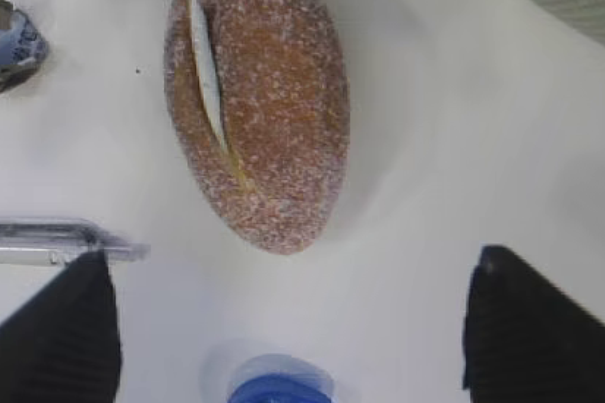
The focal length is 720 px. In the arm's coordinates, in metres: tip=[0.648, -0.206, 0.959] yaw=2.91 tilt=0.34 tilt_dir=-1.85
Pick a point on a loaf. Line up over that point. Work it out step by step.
Loaf: pixel (273, 183)
Going straight down, the gripper lands at: (274, 163)
Offset right in the image ≈ 0.000 m
Offset up in the image ≈ -0.007 m
Image right, in the arm's axes = (cos(yaw), sin(yaw)) = (cos(2.91), sin(2.91)) = (-0.973, 0.230)
Image up, in the arm's axes = (-sin(yaw), cos(yaw)) = (-0.230, -0.973)
Move = offset right · image right + offset up · image up = 0.000 · (-0.973, 0.230) + (-0.007) · (-0.230, -0.973) = (0.002, 0.007) m
Target = tip + move = (0.648, -0.206) + (0.002, 0.007) = (0.650, -0.199) m
Distance to move = √(0.002² + 0.007²) = 0.007 m
Already lined up (within 0.02 m)? 0.007 < 0.02, so yes
